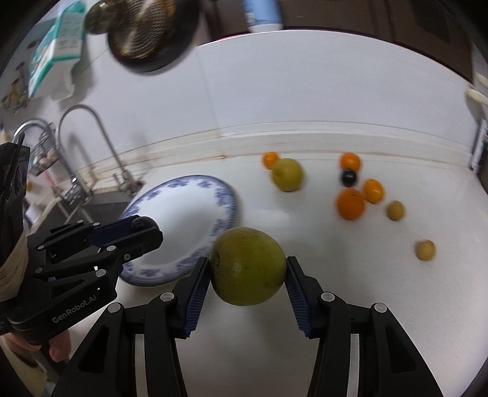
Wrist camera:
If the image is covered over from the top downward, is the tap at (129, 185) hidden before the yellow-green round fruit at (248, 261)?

yes

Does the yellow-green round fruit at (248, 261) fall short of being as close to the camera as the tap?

no

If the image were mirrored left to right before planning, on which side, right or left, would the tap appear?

right

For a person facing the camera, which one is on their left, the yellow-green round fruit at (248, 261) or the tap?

the yellow-green round fruit

